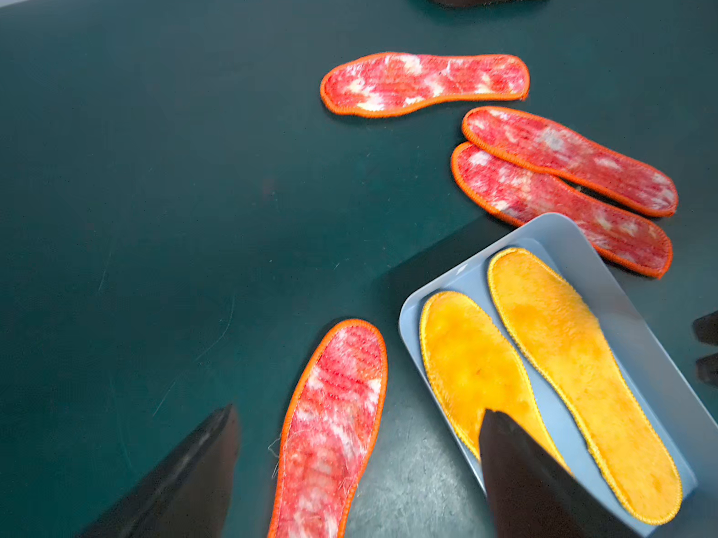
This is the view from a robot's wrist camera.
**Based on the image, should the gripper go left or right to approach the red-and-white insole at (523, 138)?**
Right.

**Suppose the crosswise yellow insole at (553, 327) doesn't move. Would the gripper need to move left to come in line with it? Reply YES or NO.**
NO.

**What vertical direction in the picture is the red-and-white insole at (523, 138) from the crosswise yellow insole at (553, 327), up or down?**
Up.

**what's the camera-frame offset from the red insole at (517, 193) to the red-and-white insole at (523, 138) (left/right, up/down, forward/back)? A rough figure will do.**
Right: 1 inch; up: 2 inches; forward: 1 inch.

